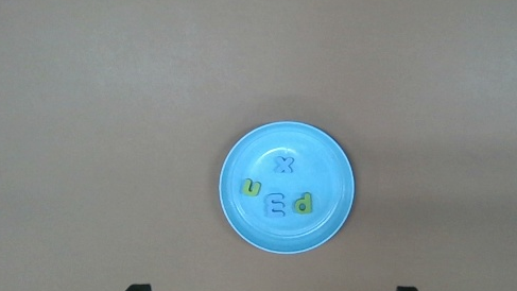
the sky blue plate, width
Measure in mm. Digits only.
202
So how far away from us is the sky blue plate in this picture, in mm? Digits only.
626
